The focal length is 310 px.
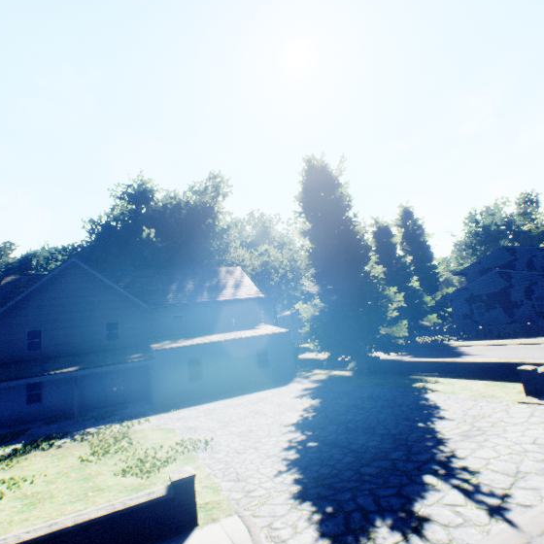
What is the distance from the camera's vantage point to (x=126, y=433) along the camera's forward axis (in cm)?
1326

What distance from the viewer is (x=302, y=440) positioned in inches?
387

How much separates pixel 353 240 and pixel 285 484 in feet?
50.9

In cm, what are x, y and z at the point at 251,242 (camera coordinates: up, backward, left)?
(635, -6667, 466)

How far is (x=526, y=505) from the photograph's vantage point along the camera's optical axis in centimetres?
537

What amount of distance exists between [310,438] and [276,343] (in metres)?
13.9

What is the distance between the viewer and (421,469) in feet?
22.9

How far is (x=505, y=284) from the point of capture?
108ft

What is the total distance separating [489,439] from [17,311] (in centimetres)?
2689

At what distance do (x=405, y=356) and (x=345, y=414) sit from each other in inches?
678

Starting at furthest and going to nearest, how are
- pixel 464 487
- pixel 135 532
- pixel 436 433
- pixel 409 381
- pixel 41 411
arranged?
pixel 41 411
pixel 409 381
pixel 436 433
pixel 464 487
pixel 135 532

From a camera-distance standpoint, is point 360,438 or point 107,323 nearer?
point 360,438

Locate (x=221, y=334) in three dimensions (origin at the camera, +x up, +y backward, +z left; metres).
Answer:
(-4.86, -23.95, 4.01)

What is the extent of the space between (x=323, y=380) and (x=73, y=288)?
19.6 m

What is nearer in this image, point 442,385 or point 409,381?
point 442,385

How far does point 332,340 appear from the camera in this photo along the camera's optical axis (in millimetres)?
20936

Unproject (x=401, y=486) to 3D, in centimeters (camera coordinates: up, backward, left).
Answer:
(-426, -636, -256)

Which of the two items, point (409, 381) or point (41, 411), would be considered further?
point (41, 411)

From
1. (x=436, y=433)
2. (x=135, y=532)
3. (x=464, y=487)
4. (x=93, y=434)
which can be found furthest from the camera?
(x=93, y=434)

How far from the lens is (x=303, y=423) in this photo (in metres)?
11.7

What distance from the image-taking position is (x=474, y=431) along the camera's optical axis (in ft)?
28.7

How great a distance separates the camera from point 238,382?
21.8 meters

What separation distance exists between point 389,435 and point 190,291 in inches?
857
